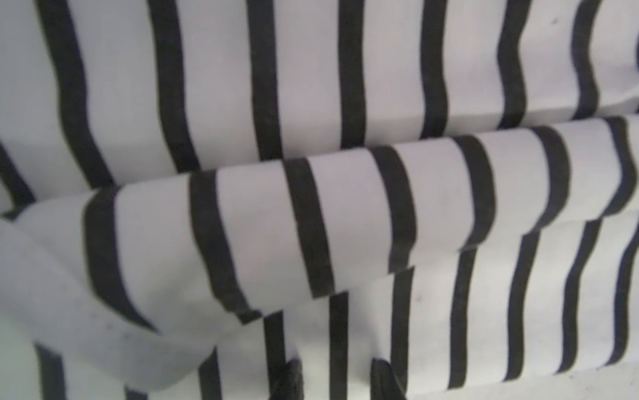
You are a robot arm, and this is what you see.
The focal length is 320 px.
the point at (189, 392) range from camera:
3.8 in
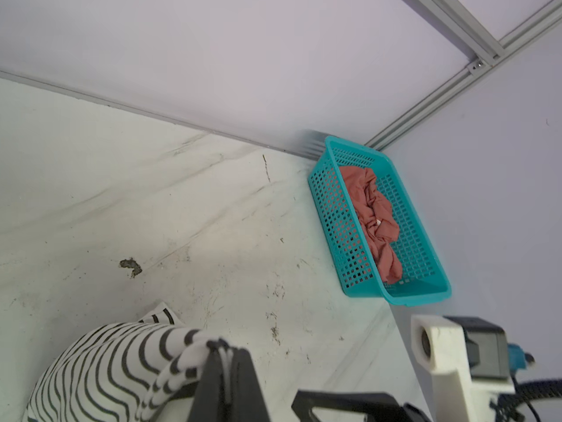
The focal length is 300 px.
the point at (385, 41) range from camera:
22.9 in
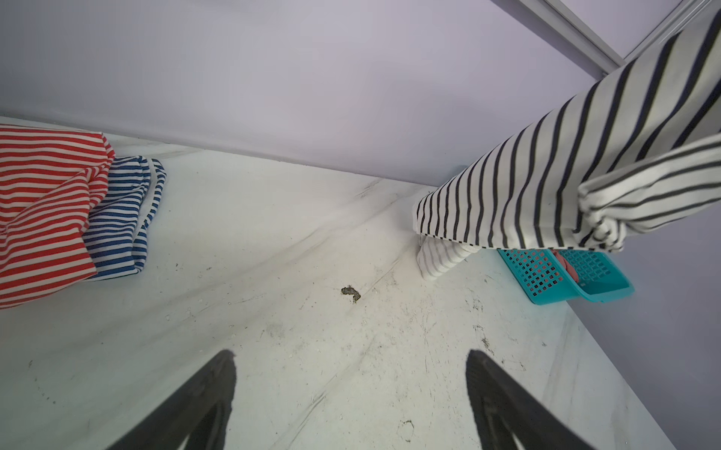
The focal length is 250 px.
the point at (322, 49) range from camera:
16.0 in
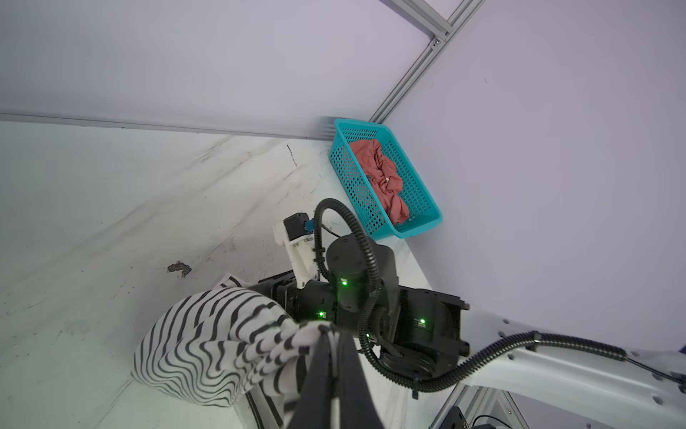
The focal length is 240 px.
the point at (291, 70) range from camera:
21.0 in
